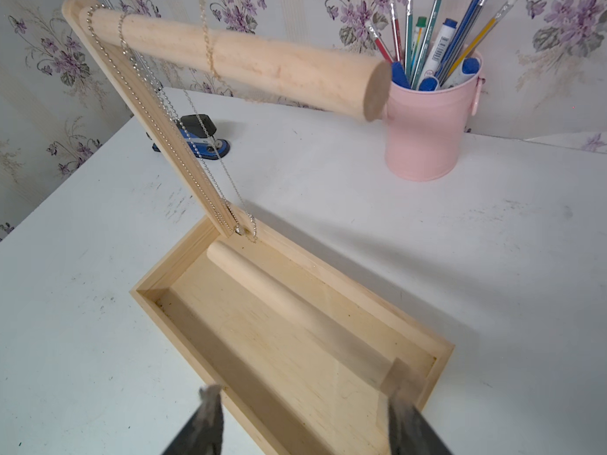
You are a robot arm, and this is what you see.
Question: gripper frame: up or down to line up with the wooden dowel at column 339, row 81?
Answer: up

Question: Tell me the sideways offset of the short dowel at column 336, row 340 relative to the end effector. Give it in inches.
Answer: 0.7 in right

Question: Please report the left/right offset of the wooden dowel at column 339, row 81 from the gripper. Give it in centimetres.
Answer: 1.2 cm right

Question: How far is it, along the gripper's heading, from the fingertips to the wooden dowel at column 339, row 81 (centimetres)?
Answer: about 4.3 cm

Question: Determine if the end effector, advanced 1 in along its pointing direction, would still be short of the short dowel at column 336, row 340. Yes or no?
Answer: yes

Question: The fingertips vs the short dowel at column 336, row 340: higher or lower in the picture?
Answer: lower

